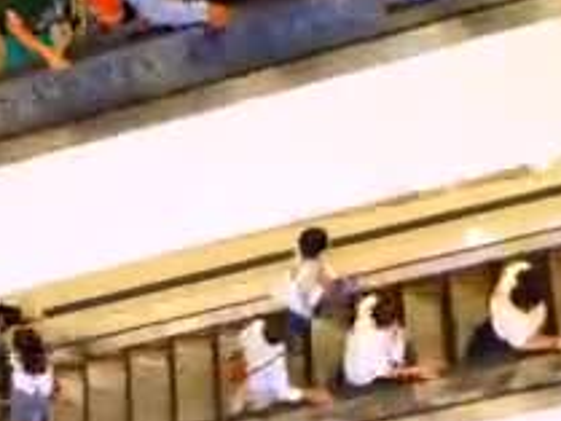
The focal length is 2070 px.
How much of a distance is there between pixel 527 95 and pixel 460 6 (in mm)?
601

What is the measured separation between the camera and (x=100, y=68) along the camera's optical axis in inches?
359

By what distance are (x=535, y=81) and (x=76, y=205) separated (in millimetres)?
2210

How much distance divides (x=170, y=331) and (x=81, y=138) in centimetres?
297

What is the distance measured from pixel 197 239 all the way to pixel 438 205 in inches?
82.9

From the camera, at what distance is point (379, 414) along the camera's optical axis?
10950 millimetres

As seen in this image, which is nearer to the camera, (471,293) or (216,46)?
(216,46)

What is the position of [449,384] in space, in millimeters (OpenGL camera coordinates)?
(874, -905, -10875)

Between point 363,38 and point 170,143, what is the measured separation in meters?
1.04

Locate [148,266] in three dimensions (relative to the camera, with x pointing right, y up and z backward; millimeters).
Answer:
(-776, -333, -12238)

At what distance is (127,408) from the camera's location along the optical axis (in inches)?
468

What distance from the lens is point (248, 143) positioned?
9.36 meters

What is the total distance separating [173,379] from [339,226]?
1.30 m

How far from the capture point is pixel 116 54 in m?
9.05

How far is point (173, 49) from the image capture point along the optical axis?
29.6 feet

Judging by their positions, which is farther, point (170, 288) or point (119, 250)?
point (170, 288)

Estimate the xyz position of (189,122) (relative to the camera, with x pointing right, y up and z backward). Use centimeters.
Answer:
(-41, 39, -923)

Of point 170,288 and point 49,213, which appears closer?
point 49,213

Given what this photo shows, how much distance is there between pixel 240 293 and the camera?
1201cm

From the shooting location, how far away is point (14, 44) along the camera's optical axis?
9195 mm

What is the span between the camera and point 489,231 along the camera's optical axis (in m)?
11.5
